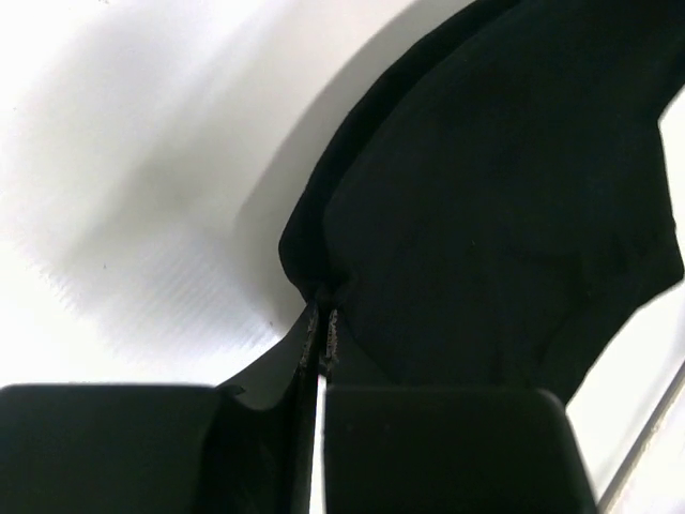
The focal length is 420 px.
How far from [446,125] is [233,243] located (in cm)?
13.3

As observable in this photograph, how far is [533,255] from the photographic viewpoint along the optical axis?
295 millimetres

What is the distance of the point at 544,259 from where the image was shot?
0.988ft

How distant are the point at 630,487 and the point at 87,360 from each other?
56.7 cm

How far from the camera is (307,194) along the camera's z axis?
0.695 feet

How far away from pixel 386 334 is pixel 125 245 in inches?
5.77

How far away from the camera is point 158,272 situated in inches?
7.41

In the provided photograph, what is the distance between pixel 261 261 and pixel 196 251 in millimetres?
32

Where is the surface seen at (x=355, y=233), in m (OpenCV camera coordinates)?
(0.007, -0.014, 0.219)

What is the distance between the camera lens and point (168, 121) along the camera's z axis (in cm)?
17.9

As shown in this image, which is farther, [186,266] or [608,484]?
[608,484]

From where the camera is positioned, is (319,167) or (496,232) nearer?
(319,167)

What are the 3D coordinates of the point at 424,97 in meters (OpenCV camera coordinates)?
(0.044, -0.087, 0.223)

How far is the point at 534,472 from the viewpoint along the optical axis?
0.030m

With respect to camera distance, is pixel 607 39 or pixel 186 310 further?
pixel 607 39

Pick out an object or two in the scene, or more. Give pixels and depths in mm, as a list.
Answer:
- clothing (514, 203): 275 mm

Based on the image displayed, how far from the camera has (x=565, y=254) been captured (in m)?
0.308

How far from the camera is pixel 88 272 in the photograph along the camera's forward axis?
17.4 centimetres
